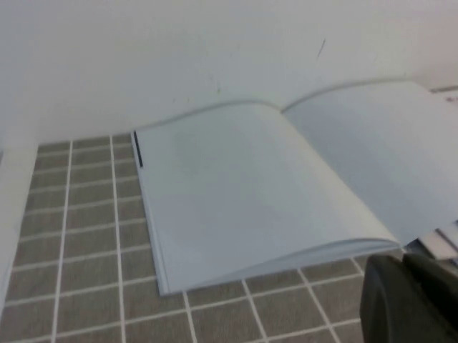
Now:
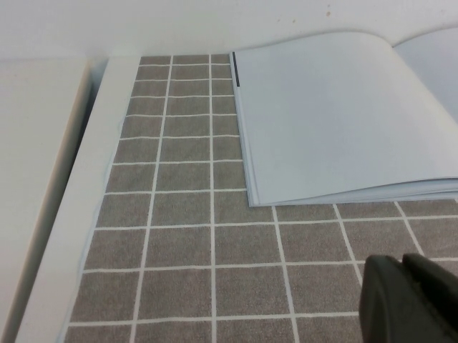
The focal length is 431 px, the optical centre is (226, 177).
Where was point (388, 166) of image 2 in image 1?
[288, 234]
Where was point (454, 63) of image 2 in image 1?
[335, 125]
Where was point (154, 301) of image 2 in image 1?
out of view
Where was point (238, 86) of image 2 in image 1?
[142, 167]
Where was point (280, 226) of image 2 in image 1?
[192, 312]
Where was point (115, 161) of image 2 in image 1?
[14, 265]
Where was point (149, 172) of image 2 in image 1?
[52, 273]
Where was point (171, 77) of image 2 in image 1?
[71, 164]
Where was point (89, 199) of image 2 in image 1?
out of view
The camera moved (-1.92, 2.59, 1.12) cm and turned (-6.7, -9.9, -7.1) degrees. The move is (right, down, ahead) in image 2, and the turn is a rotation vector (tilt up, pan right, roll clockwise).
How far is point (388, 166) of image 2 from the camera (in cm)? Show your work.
In image 1: (288, 234)
Lens distortion: small
Without the rotation = (288, 234) rotated by (6.7, 9.9, 7.1) degrees = (361, 197)
Shift in y = 197 - 166 = 31 px
Pixels from centre = 197 - 177 = 20 px
Depth = (focal length * move down - pixels from centre * move ahead) / shift = (431 * 2.59 - 20 * 1.12) / 31 = (1116.29 - 22.4) / 31 = 1093.89 / 31 = 35.3 cm
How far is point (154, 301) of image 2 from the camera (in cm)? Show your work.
In image 1: out of view, so can't triangulate
Depth ≈ 28.0 cm
